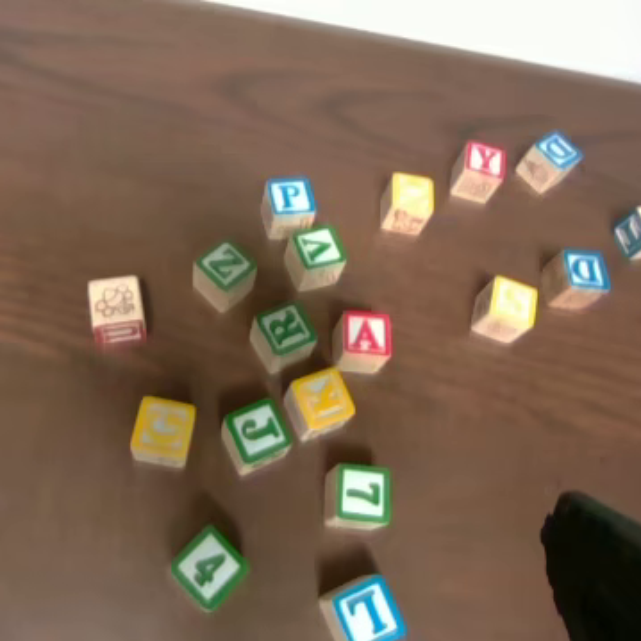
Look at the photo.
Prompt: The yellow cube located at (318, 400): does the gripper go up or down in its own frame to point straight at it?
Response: Move down.

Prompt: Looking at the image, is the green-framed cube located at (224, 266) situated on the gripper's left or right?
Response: Confirmed: left.

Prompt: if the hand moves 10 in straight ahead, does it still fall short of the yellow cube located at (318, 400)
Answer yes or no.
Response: no

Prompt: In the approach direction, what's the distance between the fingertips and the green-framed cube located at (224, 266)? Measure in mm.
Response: 272 mm ahead.

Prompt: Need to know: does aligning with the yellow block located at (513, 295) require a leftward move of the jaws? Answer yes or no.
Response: no

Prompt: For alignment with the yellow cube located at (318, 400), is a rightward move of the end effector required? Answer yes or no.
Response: yes

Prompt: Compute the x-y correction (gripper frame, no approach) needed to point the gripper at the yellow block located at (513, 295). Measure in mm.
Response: You'd move 166 mm right and 80 mm down.

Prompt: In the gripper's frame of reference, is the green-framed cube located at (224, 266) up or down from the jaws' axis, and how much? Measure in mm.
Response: Move the gripper 57 mm down.

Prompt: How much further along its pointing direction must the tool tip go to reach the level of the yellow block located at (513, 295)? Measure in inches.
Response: The yellow block located at (513, 295): 11.0 in.

